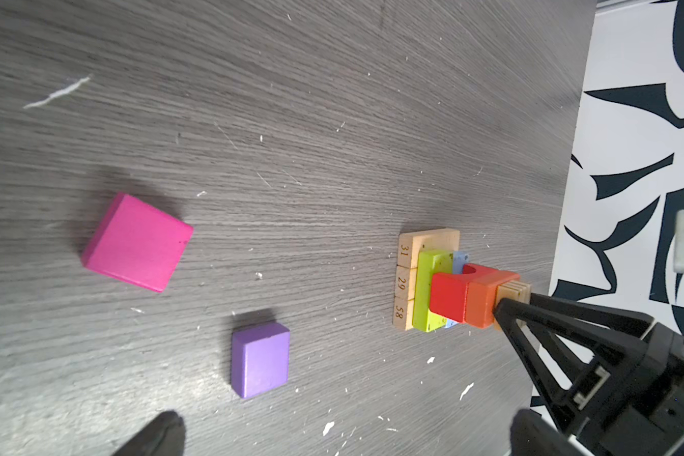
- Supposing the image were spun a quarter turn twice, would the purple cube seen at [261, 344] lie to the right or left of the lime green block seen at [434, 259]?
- right
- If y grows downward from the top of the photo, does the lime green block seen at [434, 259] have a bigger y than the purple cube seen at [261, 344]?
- no
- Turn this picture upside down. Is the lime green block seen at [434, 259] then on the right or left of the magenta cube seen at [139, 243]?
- left
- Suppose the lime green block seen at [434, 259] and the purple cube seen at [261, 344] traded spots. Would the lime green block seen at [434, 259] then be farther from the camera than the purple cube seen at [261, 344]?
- no
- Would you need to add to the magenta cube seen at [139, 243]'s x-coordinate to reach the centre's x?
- yes
